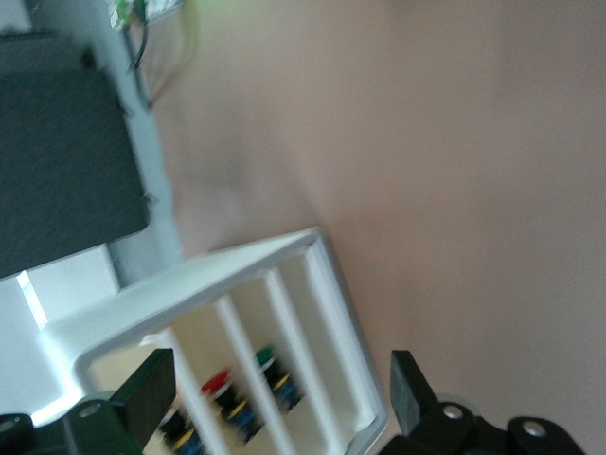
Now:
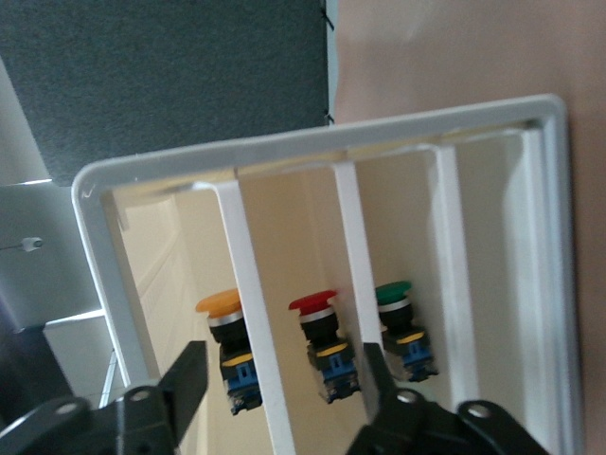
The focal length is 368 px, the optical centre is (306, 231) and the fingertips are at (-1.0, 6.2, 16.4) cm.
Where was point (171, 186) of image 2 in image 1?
[130, 344]
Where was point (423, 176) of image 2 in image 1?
[265, 283]
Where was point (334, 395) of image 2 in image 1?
[246, 439]
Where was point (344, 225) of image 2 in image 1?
[230, 328]
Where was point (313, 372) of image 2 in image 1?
[230, 427]
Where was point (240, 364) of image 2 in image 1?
[186, 442]
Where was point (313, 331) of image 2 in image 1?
[223, 400]
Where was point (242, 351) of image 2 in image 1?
[183, 432]
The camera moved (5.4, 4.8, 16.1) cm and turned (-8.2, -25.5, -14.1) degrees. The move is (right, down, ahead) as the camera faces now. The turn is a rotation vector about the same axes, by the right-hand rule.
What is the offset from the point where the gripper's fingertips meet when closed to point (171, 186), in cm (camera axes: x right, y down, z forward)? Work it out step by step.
Same point in image 1: (130, 344)
Lens distortion: small
Without the rotation = (130, 344) rotated by (8.2, 25.5, 14.1) degrees = (294, 258)
Shift in x = 294 − 171 = 123 px
Pixels from centre = 294 − 306 = -12 px
Depth = (focal length × move right − pixels from centre × move ahead) / shift = (368 × 5.4 − (-12) × 16.1) / 123 = (1987.2 − (-193.2)) / 123 = 2180.4 / 123 = 17.7 cm
Right of the camera = (x − centre x) × depth / focal length = (171 − 306) × 17.7 / 368 = -6.5 cm
Down from the camera = (y − centre y) × depth / focal length = (186 − 231) × 17.7 / 368 = -2.2 cm
From the fingertips = (right, down, depth) − fingertips = (-6.5, -2.2, 17.7) − (-1.0, 6.2, 16.4) = (-5.5, -8.4, 1.3) cm
Would closing now pinch that exact spot? no
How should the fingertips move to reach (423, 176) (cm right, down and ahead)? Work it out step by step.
Same point in image 1: (265, 283)
Lens distortion: small
Without the rotation = (265, 283) rotated by (8.2, 25.5, 14.1) degrees = (426, 240)
Shift in y = 240 − 176 = 64 px
Pixels from centre = 240 − 231 = 9 px
Depth = (focal length × move down − pixels from centre × move ahead) / shift = (368 × 4.8 − 9 × 16.1) / 64 = (1766.4 − 144.9) / 64 = 1621.5 / 64 = 25.3 cm
Right of the camera = (x − centre x) × depth / focal length = (423 − 306) × 25.3 / 368 = 8.0 cm
Down from the camera = (y − centre y) × depth / focal length = (176 − 231) × 25.3 / 368 = -3.8 cm
From the fingertips = (right, down, depth) − fingertips = (8.0, -3.8, 25.3) − (-1.0, 6.2, 16.4) = (9.0, -10.0, 8.9) cm
Would closing now pinch that exact spot? no
